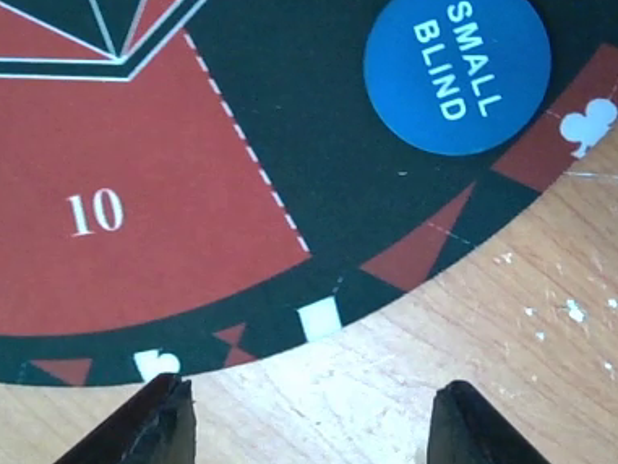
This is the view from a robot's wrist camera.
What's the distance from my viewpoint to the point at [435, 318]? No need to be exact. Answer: 19 cm
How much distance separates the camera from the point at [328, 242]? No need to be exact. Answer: 19 cm
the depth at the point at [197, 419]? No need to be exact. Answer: 21 cm
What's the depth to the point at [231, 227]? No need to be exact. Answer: 19 cm
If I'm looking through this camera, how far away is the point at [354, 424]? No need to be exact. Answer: 20 cm
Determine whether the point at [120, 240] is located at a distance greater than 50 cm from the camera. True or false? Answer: false
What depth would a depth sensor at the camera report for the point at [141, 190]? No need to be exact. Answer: 20 cm
